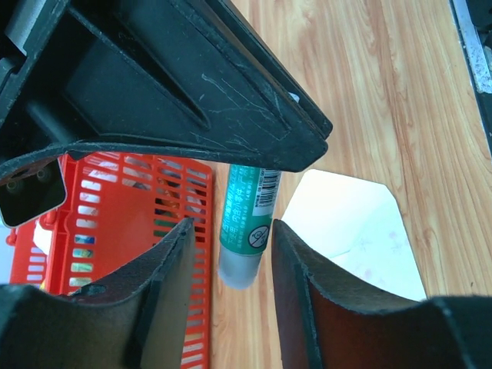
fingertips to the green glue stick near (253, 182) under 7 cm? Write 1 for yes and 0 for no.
1

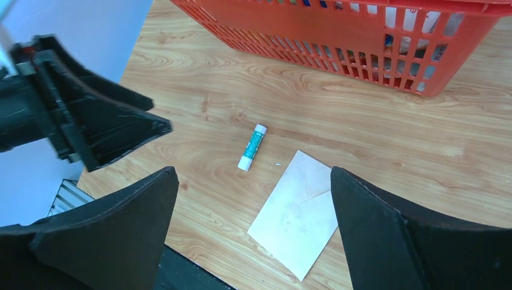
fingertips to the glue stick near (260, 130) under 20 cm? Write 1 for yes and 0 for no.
0

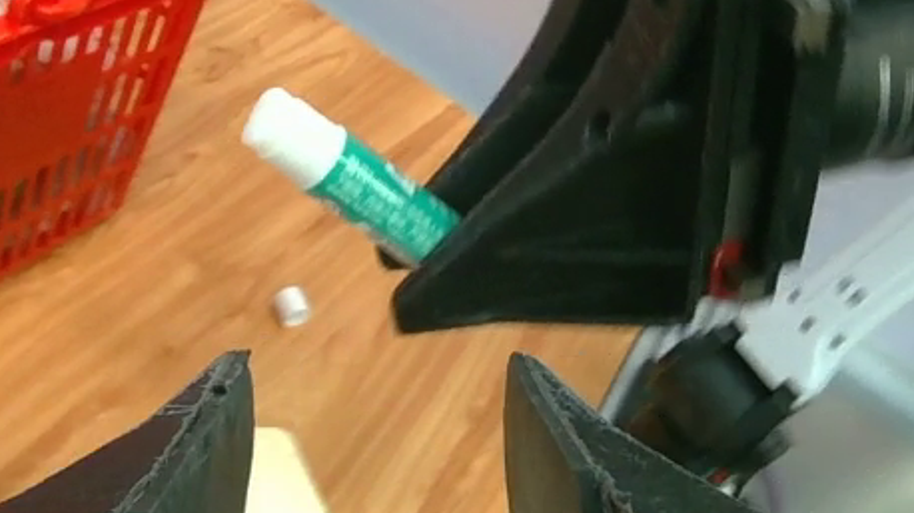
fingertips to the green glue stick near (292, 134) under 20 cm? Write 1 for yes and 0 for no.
1

